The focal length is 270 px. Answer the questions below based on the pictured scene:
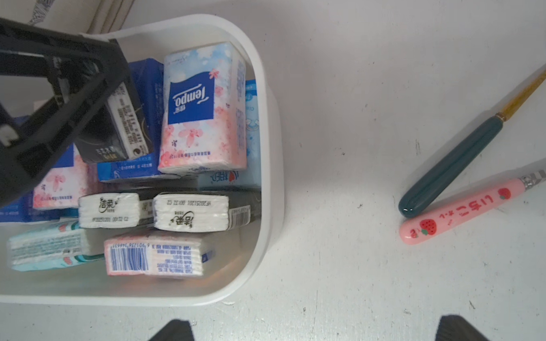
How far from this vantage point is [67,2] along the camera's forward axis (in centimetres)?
25.7

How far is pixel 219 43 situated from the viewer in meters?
0.18

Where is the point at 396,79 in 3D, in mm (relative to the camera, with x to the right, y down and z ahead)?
(95, -65, 202)

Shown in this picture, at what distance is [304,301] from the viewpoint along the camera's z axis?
0.684ft

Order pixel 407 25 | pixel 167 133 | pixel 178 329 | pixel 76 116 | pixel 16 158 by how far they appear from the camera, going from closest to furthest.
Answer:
pixel 178 329 < pixel 16 158 < pixel 76 116 < pixel 167 133 < pixel 407 25

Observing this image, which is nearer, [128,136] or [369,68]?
[128,136]

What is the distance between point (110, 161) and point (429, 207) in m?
0.21

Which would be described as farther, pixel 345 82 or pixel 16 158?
pixel 345 82

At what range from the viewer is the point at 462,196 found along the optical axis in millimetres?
183

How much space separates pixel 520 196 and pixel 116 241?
0.27 m

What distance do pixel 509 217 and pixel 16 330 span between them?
1.418 ft

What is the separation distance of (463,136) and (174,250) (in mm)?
209

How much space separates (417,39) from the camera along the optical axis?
0.20 metres

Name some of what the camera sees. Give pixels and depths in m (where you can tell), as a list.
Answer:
- green handle [454, 165]: 0.178 m
- white storage box [273, 170]
- pink-handled spoon [478, 208]: 0.170 m

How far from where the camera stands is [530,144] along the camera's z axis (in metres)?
0.17

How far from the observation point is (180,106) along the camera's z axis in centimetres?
17.7

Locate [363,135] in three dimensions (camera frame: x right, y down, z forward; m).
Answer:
(0.071, -0.025, 0.206)

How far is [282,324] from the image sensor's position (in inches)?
8.34
